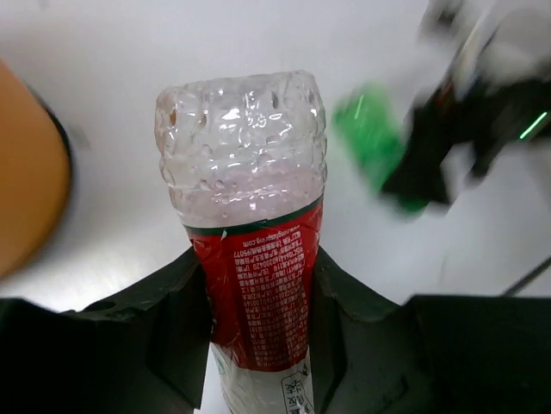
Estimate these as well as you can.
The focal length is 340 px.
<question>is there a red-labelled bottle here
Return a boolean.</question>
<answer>True</answer>
